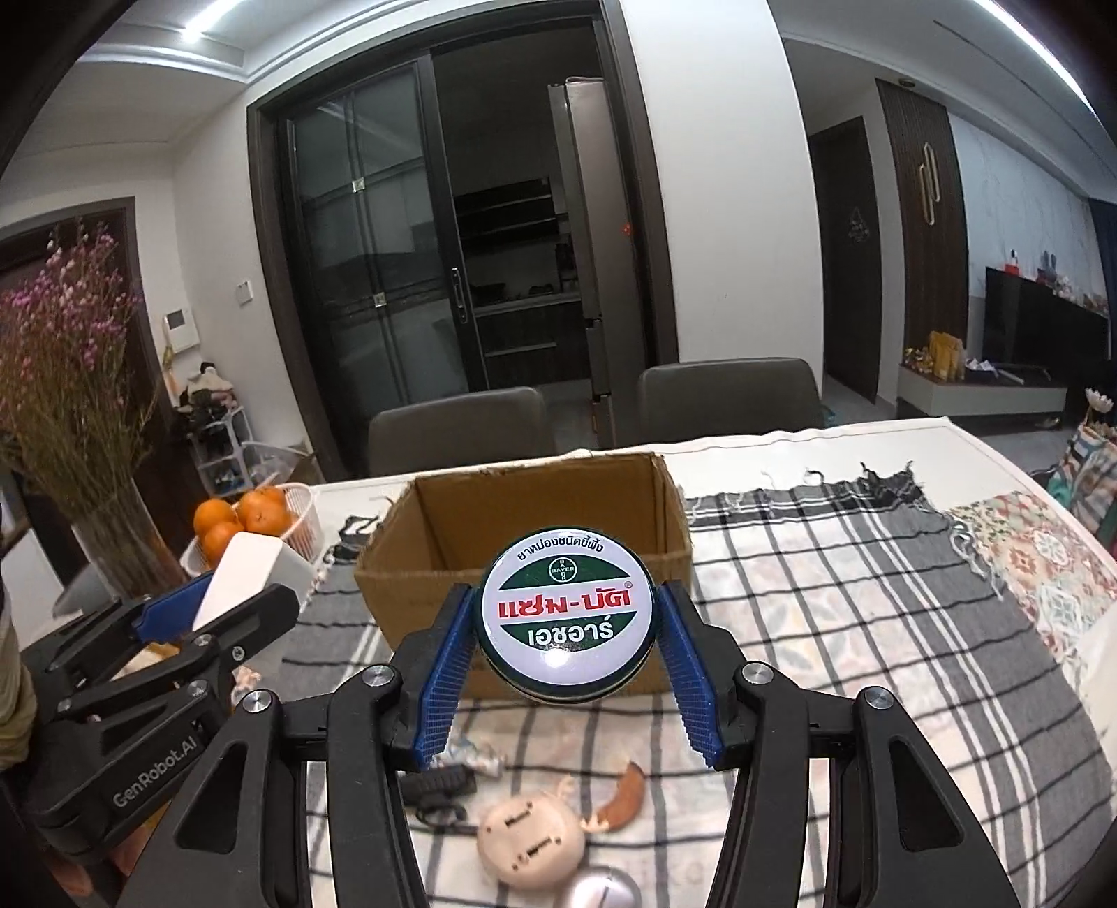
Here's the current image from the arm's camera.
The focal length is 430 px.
Q1. The open cardboard box at (448, 530) doesn't move, so does the round green-and-white tin at (565, 621) have to travel farther from the camera or closer to the camera to get to it?
A1. farther

Q2. The round green-and-white tin at (565, 621) wider than 0.1 meters? True or false?
A2. false

Q3. Where the white charger is the reference, is the round green-and-white tin at (565, 621) right or left of it in the photo?
A3. right

Q4. Relative to the open cardboard box at (448, 530), is the white charger closer to or farther from the camera?
A4. closer

